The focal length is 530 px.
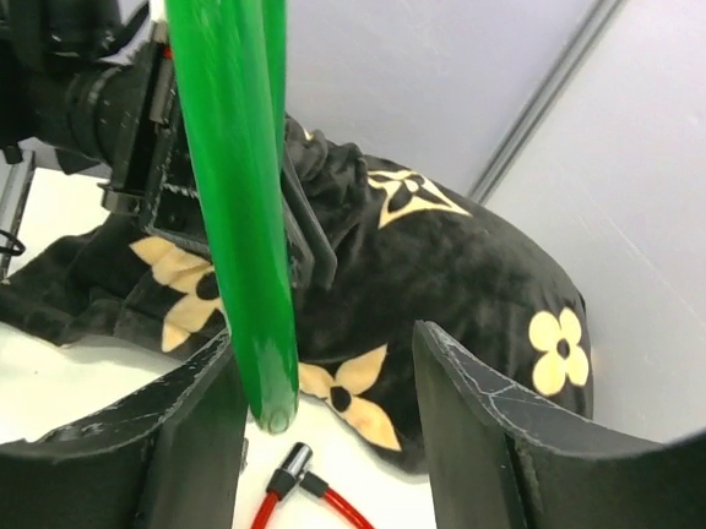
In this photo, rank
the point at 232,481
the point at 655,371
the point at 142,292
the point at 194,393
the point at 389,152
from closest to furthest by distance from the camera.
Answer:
the point at 194,393 → the point at 232,481 → the point at 142,292 → the point at 655,371 → the point at 389,152

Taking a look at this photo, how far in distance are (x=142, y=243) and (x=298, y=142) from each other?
202mm

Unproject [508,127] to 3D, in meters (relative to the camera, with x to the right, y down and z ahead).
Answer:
(0.264, -0.233, 0.912)

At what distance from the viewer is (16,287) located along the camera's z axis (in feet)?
1.811

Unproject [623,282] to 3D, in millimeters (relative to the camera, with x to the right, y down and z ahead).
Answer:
(367, 24, 726)

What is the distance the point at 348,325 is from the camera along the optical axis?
21.80 inches

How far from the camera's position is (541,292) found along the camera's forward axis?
1.964 ft

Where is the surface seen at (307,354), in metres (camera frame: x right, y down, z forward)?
(-0.050, 0.098, 0.577)

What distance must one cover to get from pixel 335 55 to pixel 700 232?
52.2 centimetres

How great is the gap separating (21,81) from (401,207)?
1.279ft

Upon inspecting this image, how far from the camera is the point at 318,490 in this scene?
20.38 inches

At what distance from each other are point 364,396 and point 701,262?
0.434m

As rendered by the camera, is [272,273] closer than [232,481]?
Yes

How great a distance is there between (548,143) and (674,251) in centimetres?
28.4

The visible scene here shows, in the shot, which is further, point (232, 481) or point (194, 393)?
point (232, 481)

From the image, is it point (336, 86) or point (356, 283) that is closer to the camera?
point (356, 283)

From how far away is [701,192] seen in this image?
649 millimetres

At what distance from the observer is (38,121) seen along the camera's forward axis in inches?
11.55

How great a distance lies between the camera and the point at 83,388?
0.512 meters

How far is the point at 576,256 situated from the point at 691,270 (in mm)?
171

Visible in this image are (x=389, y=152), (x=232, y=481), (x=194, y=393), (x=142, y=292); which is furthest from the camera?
(x=389, y=152)

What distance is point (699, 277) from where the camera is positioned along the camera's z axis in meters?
0.640

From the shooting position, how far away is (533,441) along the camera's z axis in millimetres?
69
